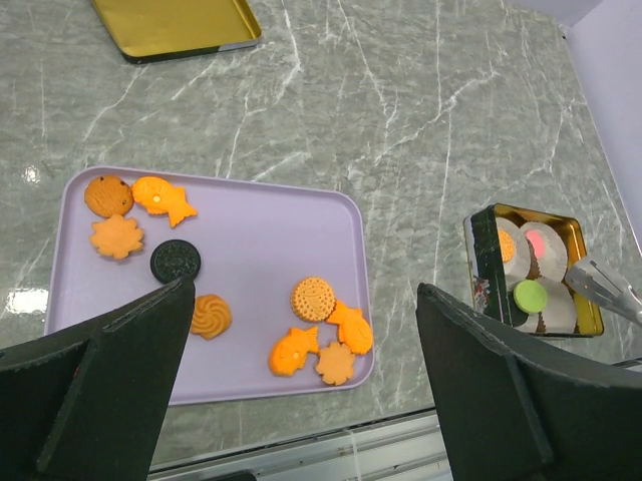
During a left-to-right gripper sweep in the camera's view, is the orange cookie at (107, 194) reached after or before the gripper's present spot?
before
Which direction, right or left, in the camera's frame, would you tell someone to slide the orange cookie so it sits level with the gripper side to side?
right
